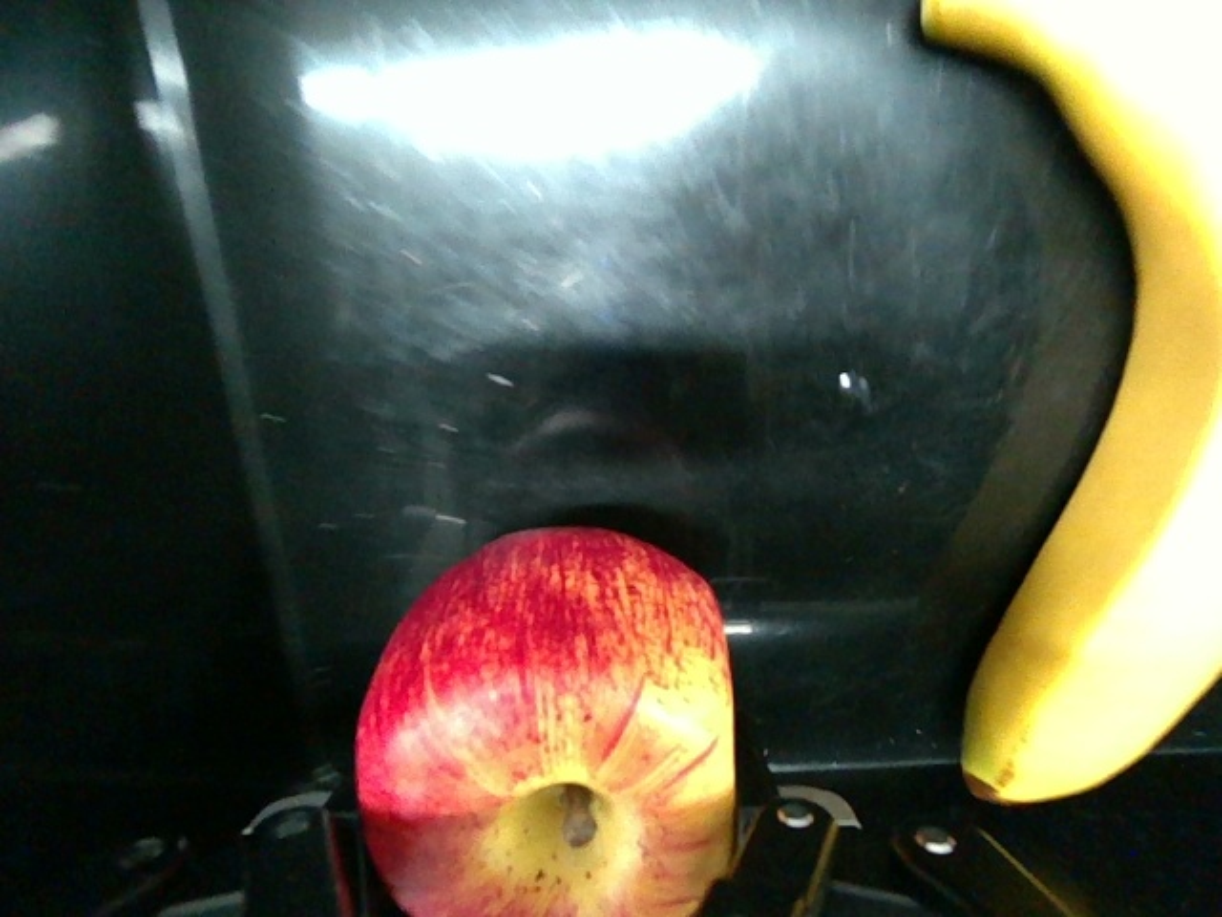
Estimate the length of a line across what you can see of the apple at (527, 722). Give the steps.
True size ≈ 6.2 cm
Edges: (358, 722), (732, 722)
Size in the image = 732 − 358 = 374 px
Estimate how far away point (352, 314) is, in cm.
17.2
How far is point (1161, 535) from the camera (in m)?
0.150
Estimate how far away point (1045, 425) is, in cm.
17.9
